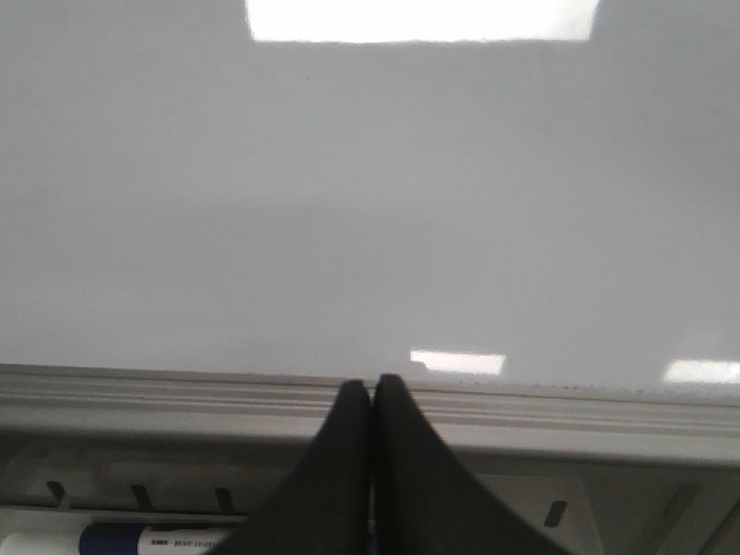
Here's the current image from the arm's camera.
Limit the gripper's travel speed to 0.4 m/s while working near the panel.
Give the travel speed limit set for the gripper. 0.4 m/s
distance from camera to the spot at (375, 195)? Estimated at 18.5 centimeters.
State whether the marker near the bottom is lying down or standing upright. The marker is lying down on its side.
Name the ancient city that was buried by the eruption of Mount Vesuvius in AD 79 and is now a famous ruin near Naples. The city was Pompeii.
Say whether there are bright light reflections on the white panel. Yes, the white panel shows bright light reflections.
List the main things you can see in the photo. A glossy white panel, a pale ledge along its lower edge, a blue-and-white marker and the dark gripper fingers are in view.
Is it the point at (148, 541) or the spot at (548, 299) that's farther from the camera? The more distant is the point at (148, 541).
